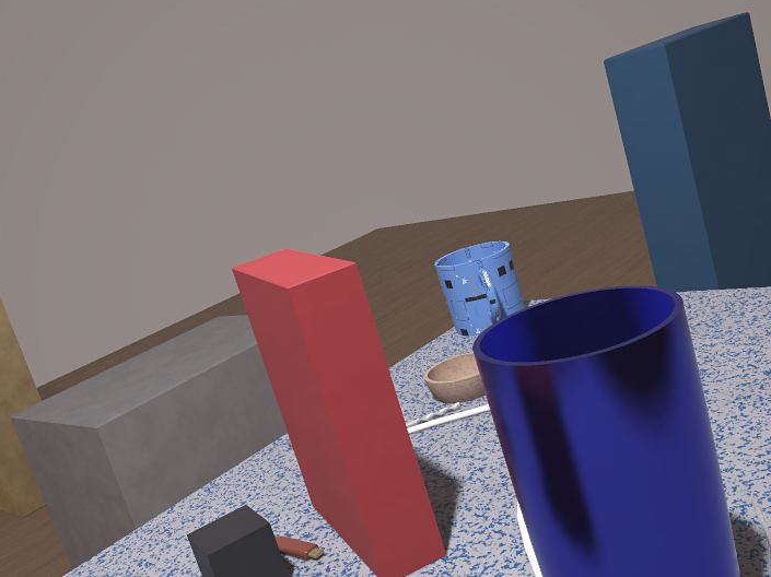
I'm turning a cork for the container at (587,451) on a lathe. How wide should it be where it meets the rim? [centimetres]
8.0 cm
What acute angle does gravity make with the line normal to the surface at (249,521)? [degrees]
0 degrees
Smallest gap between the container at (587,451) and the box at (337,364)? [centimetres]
10.4 cm
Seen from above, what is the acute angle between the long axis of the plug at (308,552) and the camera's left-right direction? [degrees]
43 degrees
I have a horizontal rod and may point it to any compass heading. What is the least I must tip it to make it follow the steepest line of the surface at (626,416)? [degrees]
89 degrees
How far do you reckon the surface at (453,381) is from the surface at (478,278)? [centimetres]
18.4 cm
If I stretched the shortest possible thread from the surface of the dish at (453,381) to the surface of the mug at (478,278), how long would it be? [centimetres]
8.8 cm
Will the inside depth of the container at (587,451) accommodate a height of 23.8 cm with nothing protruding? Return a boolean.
False
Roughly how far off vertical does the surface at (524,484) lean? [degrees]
1 degree
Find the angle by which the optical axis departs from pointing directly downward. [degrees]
78 degrees
